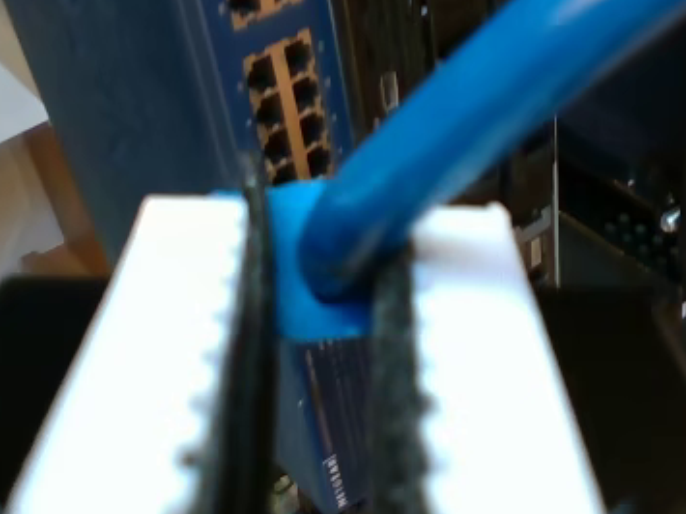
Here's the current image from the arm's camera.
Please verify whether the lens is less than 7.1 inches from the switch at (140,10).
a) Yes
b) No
b
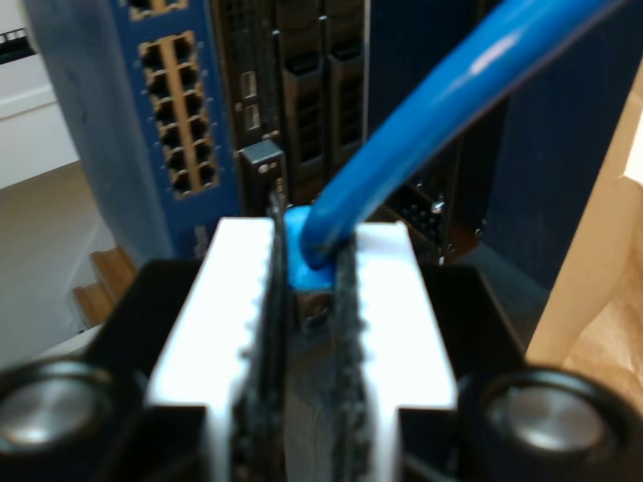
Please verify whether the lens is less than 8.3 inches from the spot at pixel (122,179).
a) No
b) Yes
a
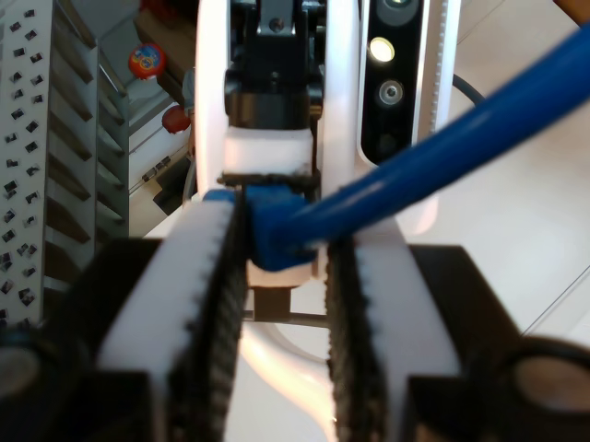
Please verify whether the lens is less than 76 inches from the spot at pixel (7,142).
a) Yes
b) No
b
